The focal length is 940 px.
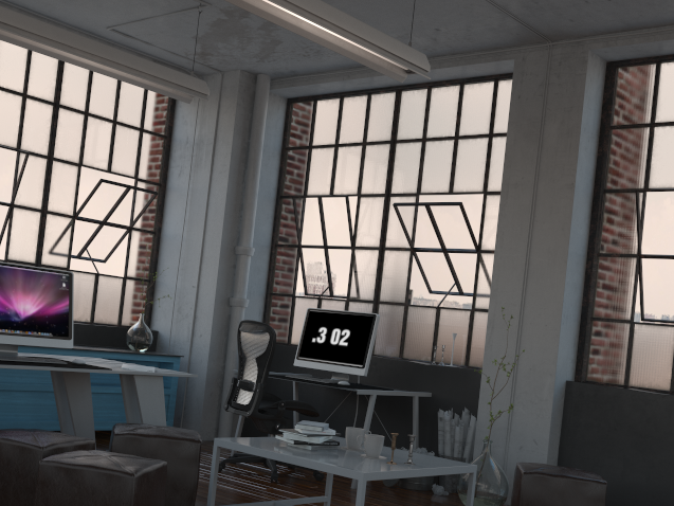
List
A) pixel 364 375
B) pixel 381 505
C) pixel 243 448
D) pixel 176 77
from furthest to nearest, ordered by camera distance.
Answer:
pixel 364 375 > pixel 176 77 > pixel 381 505 > pixel 243 448

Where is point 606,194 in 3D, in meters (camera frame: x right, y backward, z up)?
(1.88, -6.74, 0.41)

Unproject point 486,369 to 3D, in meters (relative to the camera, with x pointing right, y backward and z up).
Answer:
(1.07, -6.76, -0.84)

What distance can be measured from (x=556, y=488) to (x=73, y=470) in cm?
277

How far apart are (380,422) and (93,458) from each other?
3838 millimetres

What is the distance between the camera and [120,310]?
8367 millimetres

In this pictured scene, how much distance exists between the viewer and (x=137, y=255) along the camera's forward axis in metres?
8.50

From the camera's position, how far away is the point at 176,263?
8491mm

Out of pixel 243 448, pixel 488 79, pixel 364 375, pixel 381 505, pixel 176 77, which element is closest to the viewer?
pixel 243 448

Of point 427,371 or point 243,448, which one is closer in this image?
point 243,448

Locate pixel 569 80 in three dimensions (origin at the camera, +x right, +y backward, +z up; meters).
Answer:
(1.60, -6.68, 1.18)

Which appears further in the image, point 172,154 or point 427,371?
point 172,154

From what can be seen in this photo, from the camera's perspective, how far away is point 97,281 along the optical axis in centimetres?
815

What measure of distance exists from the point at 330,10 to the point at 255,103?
362cm

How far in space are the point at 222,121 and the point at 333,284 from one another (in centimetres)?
175

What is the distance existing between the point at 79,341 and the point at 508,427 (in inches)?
143

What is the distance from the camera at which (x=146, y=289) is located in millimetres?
8595

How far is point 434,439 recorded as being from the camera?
7127mm

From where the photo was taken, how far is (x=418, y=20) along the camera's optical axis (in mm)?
6623

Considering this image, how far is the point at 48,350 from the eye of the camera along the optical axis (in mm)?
6922

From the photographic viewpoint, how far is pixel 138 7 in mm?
6894

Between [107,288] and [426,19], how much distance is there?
3.67 meters

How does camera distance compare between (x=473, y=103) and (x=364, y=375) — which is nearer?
(x=364, y=375)
